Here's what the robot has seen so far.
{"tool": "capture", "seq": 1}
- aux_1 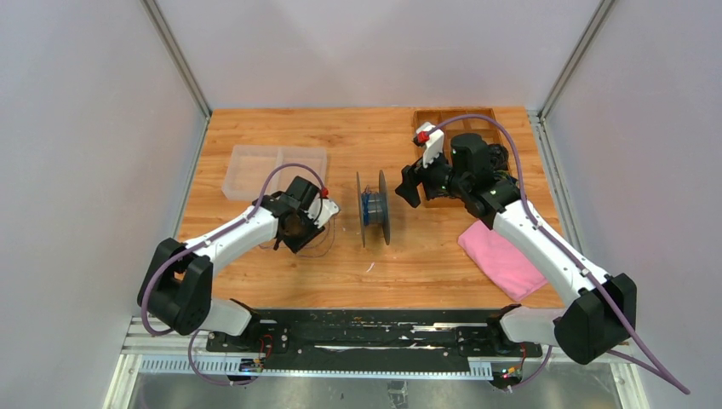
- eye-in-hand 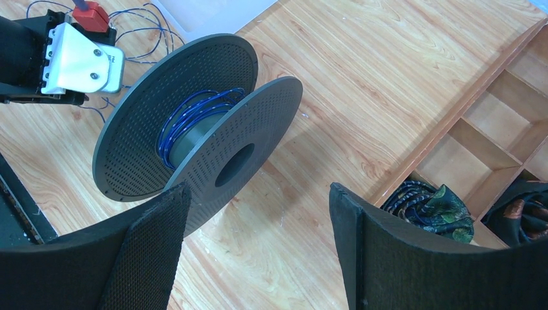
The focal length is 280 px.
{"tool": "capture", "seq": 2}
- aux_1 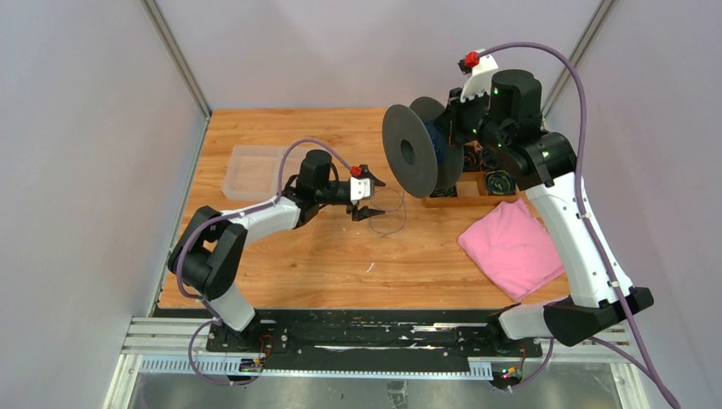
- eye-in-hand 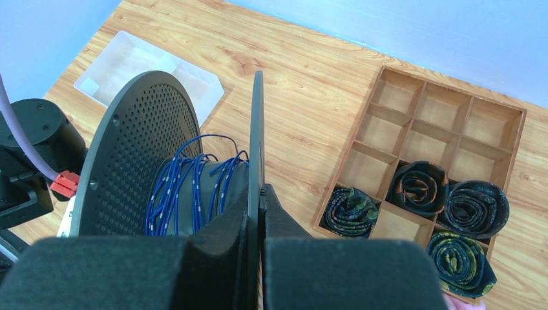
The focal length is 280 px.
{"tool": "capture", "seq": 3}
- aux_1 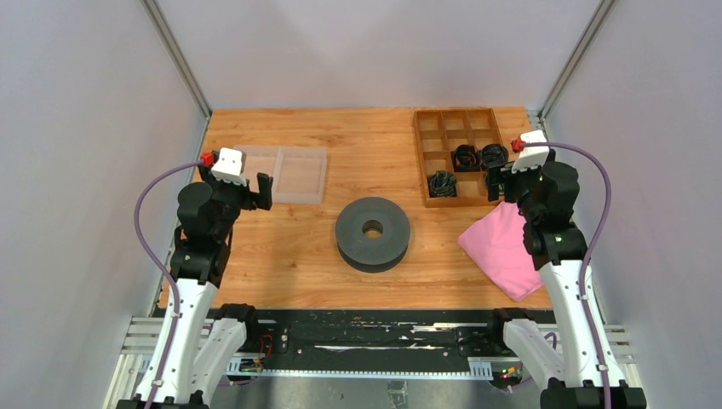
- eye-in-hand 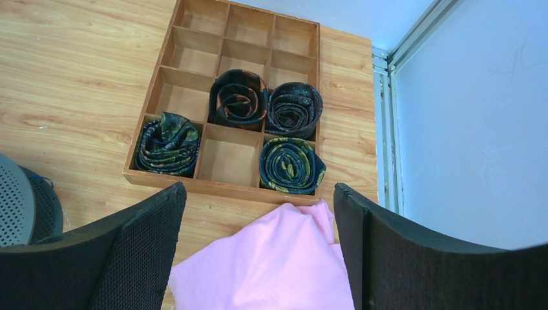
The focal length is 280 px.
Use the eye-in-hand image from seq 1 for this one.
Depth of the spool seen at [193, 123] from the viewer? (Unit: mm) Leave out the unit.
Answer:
236
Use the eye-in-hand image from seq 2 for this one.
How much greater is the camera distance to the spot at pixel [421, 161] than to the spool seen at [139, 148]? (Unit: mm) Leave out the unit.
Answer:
306
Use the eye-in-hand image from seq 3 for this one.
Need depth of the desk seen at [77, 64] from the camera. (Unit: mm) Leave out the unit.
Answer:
440
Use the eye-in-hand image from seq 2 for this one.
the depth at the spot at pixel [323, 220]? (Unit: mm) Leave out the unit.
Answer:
474
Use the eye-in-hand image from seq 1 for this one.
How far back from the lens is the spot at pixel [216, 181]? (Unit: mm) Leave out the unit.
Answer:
258
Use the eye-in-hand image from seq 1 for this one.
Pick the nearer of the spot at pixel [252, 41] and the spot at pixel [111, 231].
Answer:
spot at pixel [111, 231]
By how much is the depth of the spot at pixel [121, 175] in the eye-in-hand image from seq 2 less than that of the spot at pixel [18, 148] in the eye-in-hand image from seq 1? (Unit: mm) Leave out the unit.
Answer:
274
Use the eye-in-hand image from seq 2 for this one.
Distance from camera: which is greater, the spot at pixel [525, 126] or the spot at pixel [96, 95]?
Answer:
spot at pixel [96, 95]
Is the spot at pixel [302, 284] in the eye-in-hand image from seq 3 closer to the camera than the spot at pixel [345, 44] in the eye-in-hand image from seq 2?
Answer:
Yes
